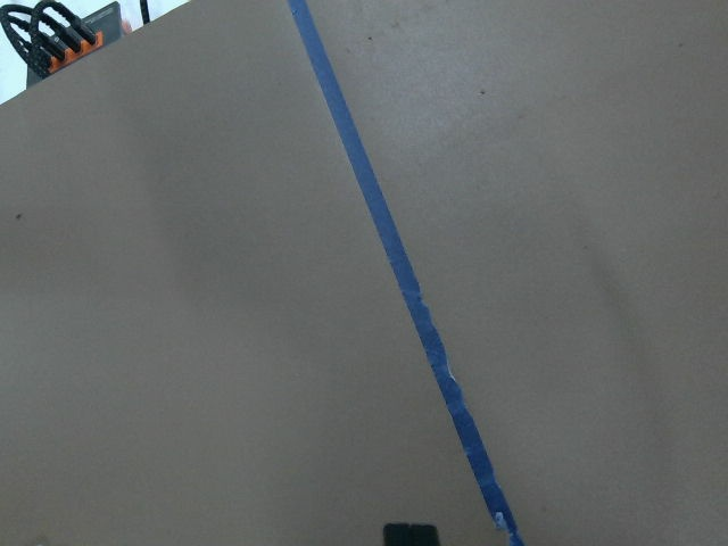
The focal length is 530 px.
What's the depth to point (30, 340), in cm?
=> 32.4cm
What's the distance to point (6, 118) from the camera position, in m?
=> 0.346m
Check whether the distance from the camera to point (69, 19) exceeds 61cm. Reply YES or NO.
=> NO
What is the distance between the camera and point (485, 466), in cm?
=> 26.4cm
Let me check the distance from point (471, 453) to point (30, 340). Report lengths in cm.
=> 27.2cm
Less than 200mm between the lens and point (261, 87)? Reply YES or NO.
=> NO
